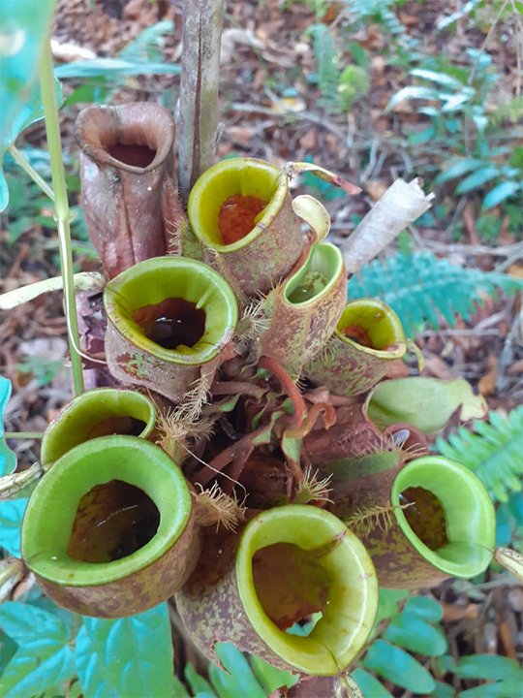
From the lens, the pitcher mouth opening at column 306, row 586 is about 32 cm away.
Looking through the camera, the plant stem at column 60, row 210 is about 29 cm away.
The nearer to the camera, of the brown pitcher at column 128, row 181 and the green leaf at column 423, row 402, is the brown pitcher.
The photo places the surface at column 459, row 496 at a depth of 33 cm.
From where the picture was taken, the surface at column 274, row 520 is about 30 cm away.
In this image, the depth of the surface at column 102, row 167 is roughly 31 cm.
